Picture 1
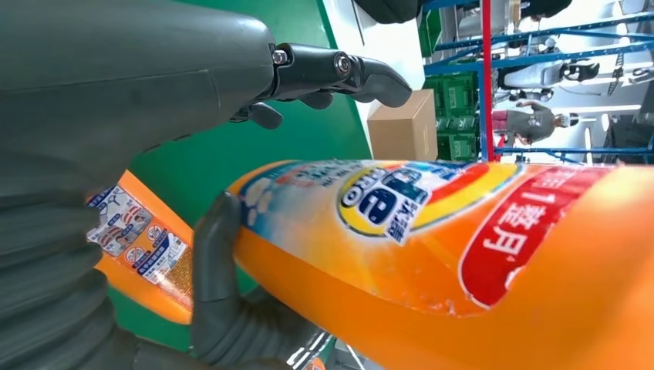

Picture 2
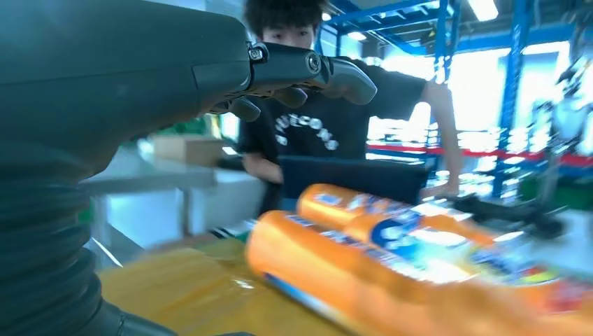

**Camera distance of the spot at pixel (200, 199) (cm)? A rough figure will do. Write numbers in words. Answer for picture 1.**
Forty-one centimetres.

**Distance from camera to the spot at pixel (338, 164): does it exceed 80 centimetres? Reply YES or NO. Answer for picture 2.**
NO.

